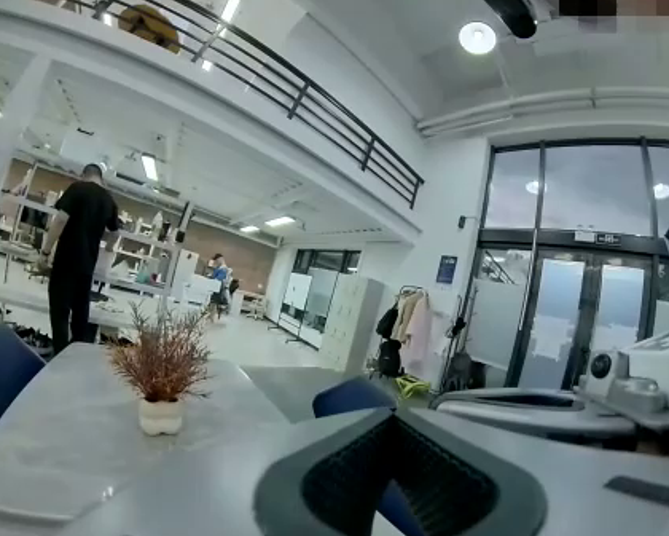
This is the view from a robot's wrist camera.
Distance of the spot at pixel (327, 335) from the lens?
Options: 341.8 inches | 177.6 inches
177.6 inches
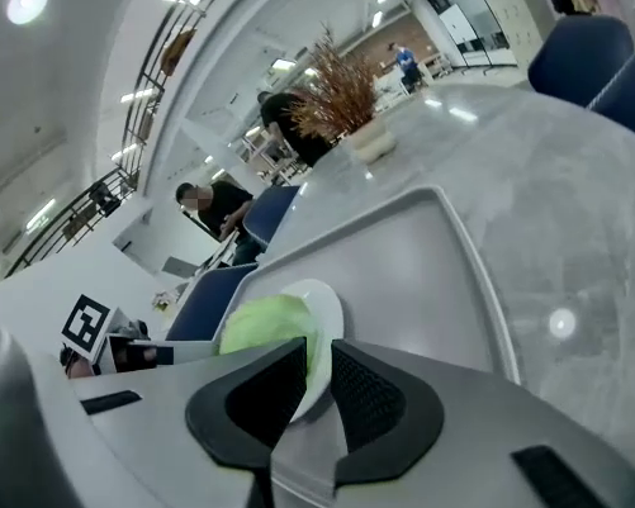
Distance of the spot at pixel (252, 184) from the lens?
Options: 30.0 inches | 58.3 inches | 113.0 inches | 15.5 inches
113.0 inches
